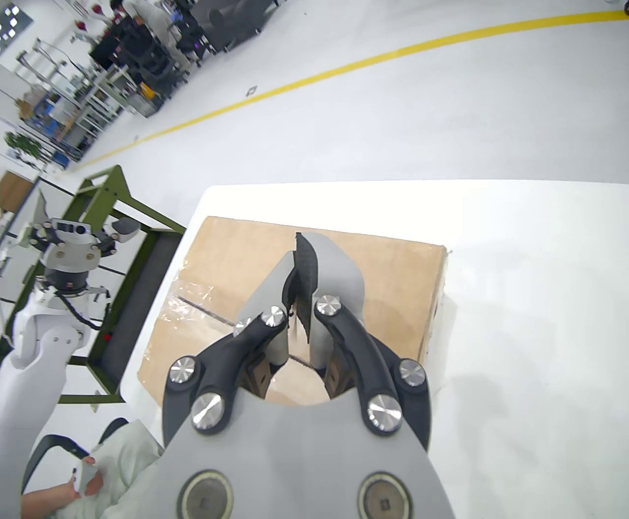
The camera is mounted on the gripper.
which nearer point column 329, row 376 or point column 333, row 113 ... point column 329, row 376
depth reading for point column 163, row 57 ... 10.8 ft
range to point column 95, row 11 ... 11.7 ft
